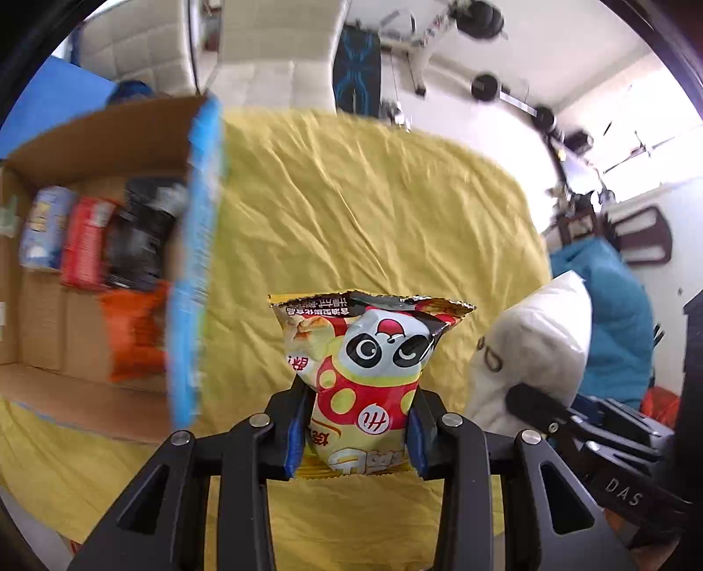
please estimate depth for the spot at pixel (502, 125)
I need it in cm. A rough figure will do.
151 cm
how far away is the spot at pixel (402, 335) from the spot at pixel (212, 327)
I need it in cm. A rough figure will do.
20 cm
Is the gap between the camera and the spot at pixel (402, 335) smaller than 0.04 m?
No
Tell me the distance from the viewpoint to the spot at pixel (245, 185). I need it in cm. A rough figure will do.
24 cm
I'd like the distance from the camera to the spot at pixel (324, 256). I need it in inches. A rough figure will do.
11 in
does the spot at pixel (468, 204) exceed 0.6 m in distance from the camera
No
